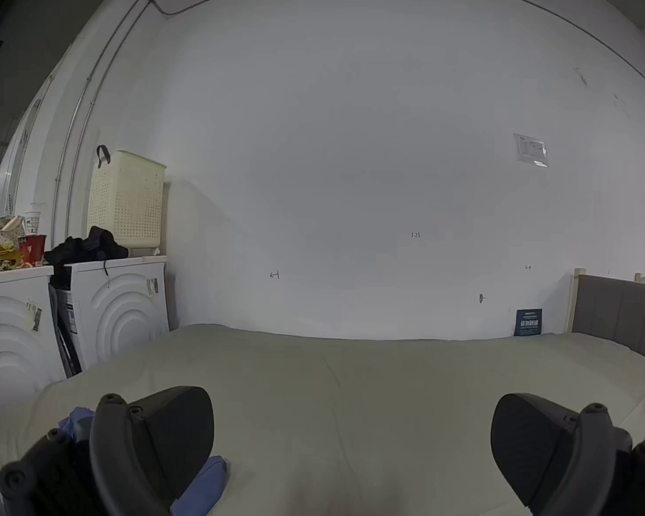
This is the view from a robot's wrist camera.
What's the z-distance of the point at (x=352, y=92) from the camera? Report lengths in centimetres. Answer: 108.4
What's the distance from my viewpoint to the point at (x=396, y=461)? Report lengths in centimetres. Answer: 32.4
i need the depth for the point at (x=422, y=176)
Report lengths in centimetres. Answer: 103.2
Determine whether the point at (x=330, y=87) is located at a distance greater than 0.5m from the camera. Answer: Yes
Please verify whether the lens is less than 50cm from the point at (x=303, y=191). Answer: No
